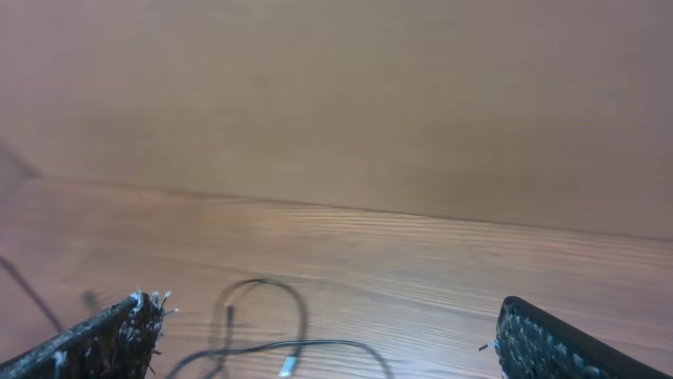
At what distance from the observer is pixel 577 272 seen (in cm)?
53.5

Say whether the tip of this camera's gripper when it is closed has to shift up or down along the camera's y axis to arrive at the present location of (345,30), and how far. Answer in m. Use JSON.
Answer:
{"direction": "up", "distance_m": 0.224}

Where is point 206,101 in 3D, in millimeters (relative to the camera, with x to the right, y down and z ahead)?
(-211, -143, 565)

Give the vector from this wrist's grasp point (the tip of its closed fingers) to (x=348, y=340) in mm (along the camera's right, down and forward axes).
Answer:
(24, 205, 438)

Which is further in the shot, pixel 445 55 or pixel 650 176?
pixel 650 176

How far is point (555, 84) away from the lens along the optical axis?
0.391 meters

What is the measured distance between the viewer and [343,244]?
64.6cm

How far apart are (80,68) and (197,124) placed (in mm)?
212

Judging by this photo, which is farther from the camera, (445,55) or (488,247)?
(488,247)

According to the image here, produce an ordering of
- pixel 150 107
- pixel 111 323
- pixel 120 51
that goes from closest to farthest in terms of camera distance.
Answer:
pixel 111 323, pixel 120 51, pixel 150 107

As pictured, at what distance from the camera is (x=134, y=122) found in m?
0.661

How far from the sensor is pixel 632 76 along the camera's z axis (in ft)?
1.191

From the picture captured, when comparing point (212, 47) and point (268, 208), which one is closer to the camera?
point (212, 47)

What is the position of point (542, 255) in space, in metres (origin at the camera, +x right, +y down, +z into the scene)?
(0.347, 0.113, 0.563)

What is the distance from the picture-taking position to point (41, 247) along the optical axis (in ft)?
2.588

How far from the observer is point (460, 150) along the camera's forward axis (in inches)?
19.94

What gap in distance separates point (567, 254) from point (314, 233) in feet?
1.436

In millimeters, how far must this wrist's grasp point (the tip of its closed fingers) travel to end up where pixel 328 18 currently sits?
387

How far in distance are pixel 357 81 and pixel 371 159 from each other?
15.0 cm

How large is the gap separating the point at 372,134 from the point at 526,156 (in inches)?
8.74

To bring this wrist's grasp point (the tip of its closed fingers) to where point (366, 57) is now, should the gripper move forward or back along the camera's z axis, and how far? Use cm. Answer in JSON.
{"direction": "forward", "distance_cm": 33.4}

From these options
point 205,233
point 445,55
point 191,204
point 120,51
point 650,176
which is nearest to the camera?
point 445,55

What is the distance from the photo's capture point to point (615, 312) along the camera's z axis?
0.489m

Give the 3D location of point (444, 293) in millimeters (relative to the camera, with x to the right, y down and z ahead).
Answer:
(180, 172, 553)

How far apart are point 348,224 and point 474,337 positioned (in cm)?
28.9

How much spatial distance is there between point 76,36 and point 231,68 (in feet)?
0.856

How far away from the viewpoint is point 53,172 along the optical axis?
93.7cm
